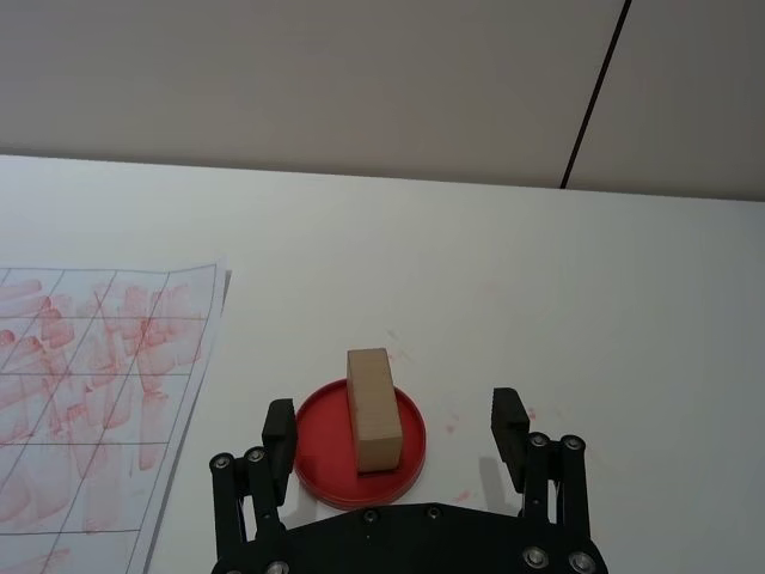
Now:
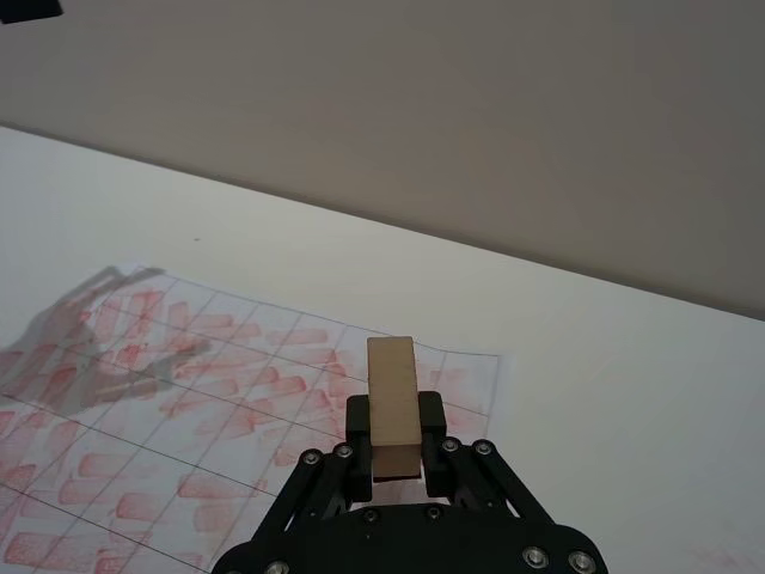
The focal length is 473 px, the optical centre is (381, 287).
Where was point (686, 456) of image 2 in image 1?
[377, 310]
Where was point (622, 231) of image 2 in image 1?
[326, 134]
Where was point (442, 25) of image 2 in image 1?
out of view
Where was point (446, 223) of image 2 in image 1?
[171, 154]
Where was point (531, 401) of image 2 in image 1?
[247, 297]
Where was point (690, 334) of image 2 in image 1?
[390, 213]
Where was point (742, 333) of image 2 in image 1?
[432, 204]
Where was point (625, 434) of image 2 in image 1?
[329, 305]
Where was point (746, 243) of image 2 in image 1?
[421, 127]
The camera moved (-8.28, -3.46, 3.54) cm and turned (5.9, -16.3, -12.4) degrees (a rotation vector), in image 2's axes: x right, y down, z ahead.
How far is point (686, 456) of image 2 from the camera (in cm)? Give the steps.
Same point in image 1: (377, 310)
Lens distortion: small
Without the rotation = (377, 310) rotated by (-5.9, 16.3, 12.4) degrees = (504, 375)
Parallax in x = 504 - 686 = -182 px
Pixels from centre = 504 - 381 = 123 px
Depth = (focal length * move right - pixels from centre * move ahead) / parallax = (473 * (-8.28) - 123 * 3.54) / (-182) = (-3916.44 - 435.42) / (-182) = -4351.86 / (-182) = 23.9 cm
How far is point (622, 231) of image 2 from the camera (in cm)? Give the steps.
Same point in image 1: (326, 134)
Lens distortion: small
Without the rotation = (326, 134) rotated by (-5.9, 16.3, 12.4) degrees = (489, 191)
Parallax in x = 489 - 622 = -133 px
Pixels from centre = 489 - 381 = 108 px
Depth = (focal length * move right - pixels from centre * move ahead) / parallax = (473 * (-8.28) - 108 * 3.54) / (-133) = (-3916.44 - 382.32) / (-133) = -4298.76 / (-133) = 32.3 cm
